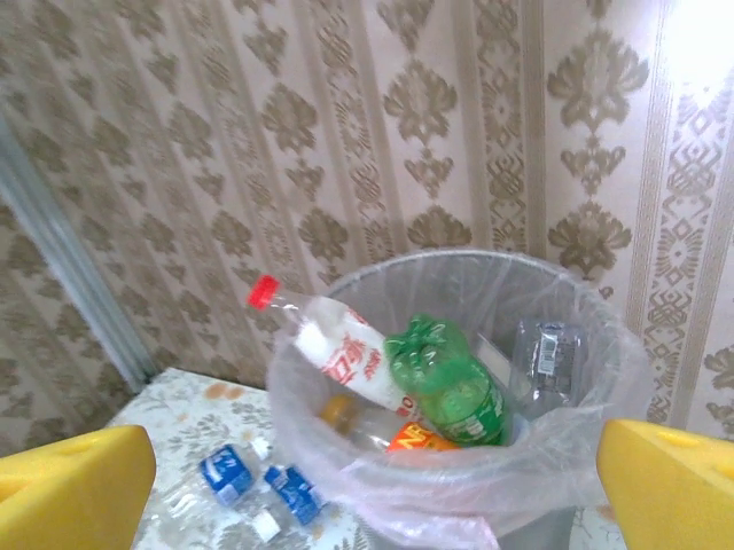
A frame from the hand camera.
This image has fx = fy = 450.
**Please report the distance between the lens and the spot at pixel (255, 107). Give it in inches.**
~18.4 in

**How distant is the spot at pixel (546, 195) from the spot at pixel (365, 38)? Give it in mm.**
~210 mm

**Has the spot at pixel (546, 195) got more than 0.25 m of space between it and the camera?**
yes

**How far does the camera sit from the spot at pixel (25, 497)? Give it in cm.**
~6.3 cm

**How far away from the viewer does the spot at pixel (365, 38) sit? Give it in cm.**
~38.5 cm

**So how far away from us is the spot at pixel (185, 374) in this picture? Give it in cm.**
~83.5 cm

